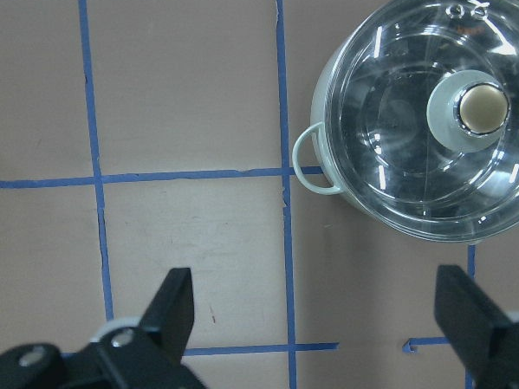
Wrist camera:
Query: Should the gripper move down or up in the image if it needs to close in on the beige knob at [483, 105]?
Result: Up.
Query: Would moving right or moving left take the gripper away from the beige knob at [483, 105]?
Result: Left.
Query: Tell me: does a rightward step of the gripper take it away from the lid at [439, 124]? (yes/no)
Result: No.
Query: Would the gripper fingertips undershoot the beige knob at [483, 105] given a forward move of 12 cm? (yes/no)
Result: Yes.
